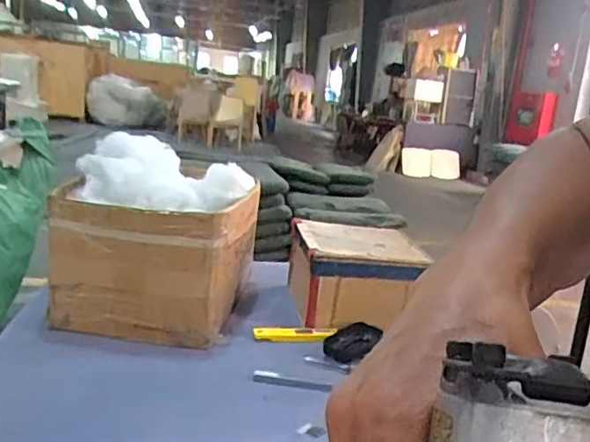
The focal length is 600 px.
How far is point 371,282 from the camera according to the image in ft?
3.037

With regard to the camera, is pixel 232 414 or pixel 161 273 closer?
pixel 232 414

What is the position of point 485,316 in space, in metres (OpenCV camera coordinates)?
(0.069, 0.034, 0.212)

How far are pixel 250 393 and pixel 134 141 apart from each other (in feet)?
1.418

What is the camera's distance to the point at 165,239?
80.2 centimetres

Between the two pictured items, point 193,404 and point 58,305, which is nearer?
point 193,404

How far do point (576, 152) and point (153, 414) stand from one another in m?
0.534

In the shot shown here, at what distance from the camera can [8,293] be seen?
2.417 metres

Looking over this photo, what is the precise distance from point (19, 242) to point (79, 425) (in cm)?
188.0

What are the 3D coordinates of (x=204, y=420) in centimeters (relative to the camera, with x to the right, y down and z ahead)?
(-10.2, 22.6, 67.9)

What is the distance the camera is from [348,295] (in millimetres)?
923

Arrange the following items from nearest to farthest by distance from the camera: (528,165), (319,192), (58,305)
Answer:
(528,165) < (58,305) < (319,192)

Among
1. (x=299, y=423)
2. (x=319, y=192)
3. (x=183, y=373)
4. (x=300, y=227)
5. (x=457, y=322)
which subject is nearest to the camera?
(x=457, y=322)

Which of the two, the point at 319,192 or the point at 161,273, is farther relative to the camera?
the point at 319,192

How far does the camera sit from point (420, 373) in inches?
7.57

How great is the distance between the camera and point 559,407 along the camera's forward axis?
0.139 meters

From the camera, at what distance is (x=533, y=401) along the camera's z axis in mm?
140

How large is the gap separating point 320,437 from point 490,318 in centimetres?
50.4

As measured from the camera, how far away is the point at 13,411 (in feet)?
2.150

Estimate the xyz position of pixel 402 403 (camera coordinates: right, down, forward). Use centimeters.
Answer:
(3.3, 5.7, 18.3)

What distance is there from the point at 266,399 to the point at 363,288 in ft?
0.863

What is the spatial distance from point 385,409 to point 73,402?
1.964 ft

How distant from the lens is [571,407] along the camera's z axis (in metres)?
0.139
